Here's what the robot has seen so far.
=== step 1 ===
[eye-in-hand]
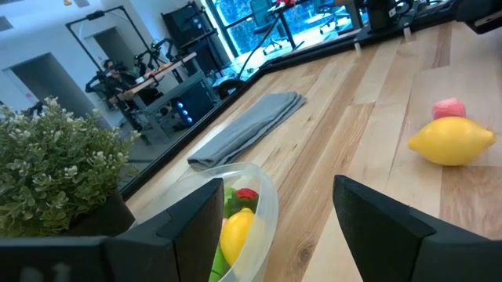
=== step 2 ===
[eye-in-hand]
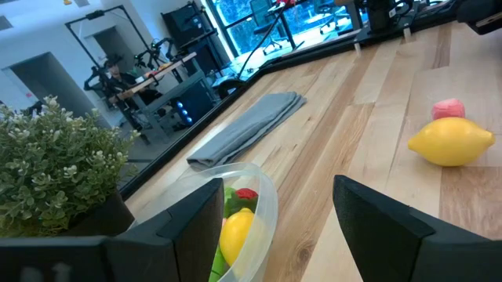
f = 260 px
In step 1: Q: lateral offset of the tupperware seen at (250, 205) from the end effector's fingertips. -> Left 14 millimeters.
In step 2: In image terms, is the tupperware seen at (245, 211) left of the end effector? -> Yes.
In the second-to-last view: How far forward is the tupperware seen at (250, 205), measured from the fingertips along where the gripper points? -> Approx. 132 millimeters.
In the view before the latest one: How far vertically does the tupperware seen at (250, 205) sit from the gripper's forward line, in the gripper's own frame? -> Down 97 millimeters.
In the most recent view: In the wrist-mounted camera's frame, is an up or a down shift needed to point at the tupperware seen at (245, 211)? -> Down.
